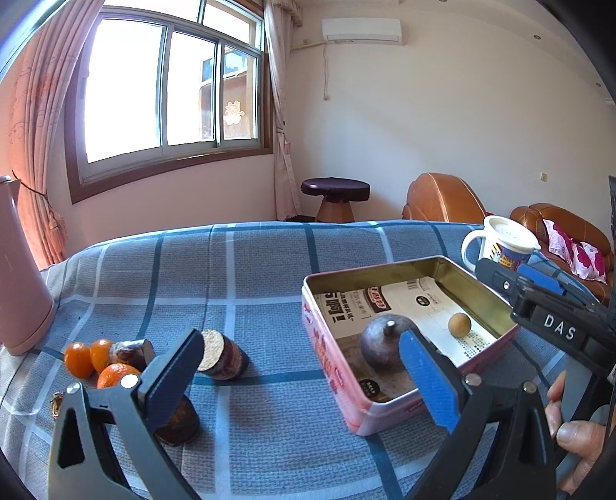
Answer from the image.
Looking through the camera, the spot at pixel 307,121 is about 214.7 centimetres away.
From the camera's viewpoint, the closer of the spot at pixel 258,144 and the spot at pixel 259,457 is the spot at pixel 259,457.
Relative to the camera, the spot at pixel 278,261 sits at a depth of 29.4 centimetres.
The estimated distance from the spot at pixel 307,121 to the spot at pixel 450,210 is 182.5 centimetres.
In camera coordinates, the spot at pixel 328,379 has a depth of 17.3 centimetres.
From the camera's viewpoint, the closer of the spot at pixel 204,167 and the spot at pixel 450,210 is the spot at pixel 450,210.
